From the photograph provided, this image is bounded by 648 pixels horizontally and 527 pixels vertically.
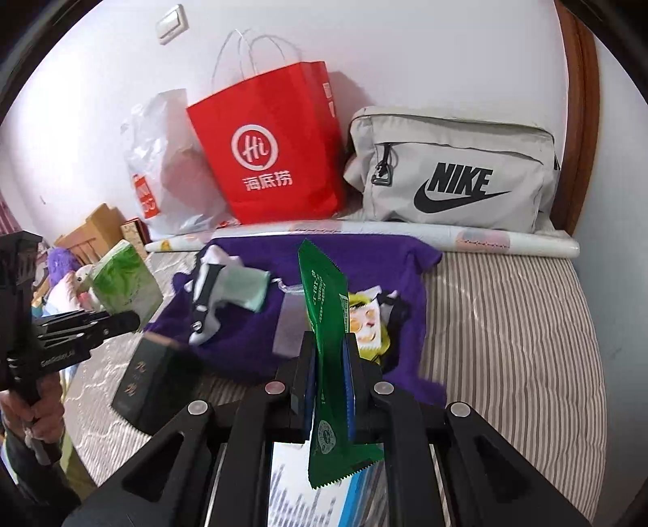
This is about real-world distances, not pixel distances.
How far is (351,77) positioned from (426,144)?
0.662 ft

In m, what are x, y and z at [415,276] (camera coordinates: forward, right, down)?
(0.271, 0.098, 0.001)

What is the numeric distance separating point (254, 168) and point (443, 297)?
0.357m

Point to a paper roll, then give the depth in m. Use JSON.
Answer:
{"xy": [506, 243], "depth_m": 0.281}

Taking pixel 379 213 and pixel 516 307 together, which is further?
pixel 379 213

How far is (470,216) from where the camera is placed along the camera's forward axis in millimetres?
302

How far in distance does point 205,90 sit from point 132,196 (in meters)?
0.532

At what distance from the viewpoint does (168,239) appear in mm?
475

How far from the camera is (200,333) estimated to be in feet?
0.901

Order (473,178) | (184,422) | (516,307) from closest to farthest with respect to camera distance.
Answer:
(184,422) < (516,307) < (473,178)

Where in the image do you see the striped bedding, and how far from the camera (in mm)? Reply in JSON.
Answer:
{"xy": [506, 324], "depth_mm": 236}

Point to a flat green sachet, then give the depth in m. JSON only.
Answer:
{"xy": [328, 320], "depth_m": 0.122}

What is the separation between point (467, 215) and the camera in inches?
11.93

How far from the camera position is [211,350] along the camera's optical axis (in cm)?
25.9

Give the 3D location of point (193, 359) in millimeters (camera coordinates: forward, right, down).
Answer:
(256, -163, 101)

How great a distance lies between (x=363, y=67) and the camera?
1.046 ft

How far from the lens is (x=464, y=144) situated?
0.271 meters

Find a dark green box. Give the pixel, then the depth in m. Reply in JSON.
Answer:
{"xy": [150, 385], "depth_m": 0.201}

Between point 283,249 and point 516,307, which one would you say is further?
point 283,249

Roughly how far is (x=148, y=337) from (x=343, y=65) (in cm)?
52.0

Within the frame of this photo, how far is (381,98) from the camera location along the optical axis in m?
0.357
